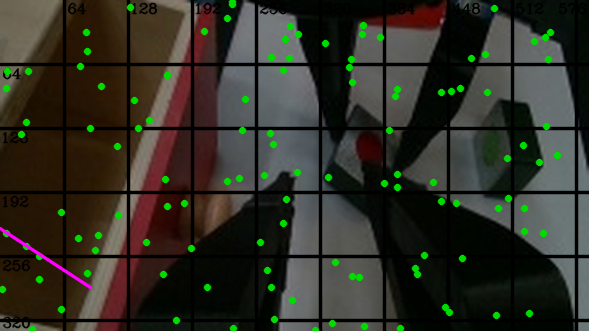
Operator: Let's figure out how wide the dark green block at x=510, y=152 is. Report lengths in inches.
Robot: 1.5in
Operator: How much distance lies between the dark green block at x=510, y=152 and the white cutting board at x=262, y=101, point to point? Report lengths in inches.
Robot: 6.3in
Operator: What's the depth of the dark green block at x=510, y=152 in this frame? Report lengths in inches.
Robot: 9.3in
